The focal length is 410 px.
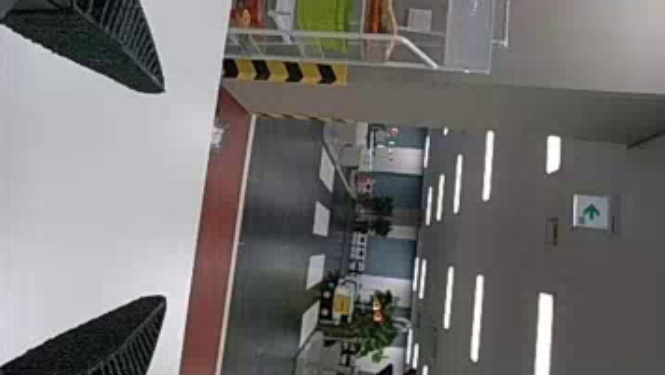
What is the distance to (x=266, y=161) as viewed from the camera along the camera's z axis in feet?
12.190

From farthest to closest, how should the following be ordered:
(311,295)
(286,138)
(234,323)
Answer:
1. (311,295)
2. (286,138)
3. (234,323)

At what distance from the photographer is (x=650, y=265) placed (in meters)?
2.482

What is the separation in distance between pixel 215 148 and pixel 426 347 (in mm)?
8242

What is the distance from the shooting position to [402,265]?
34.975ft

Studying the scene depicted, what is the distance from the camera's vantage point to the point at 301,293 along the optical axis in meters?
5.886

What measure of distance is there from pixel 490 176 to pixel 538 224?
2050 millimetres

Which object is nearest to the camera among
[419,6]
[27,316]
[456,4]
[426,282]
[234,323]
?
[27,316]

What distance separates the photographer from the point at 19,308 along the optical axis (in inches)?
10.85

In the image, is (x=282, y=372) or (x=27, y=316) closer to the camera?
(x=27, y=316)

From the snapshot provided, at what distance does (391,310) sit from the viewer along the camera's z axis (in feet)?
30.023

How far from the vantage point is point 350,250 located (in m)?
10.990

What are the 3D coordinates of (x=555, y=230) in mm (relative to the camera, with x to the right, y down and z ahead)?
(2067, 399, 3772)

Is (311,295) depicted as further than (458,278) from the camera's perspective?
No

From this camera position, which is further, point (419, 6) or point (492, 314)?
point (492, 314)

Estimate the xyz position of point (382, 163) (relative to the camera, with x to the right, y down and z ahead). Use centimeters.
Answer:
(136.3, -67.4, 1132.2)

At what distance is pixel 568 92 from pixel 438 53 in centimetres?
69.9

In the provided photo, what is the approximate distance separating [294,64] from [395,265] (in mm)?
9020

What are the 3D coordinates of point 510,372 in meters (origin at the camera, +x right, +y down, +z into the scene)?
(1.974, 2.051, 4.474)

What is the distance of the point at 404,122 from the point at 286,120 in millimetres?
1792

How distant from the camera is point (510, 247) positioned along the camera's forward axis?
495.3 centimetres

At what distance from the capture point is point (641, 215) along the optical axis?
8.543 ft

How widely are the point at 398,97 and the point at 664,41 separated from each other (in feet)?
4.396
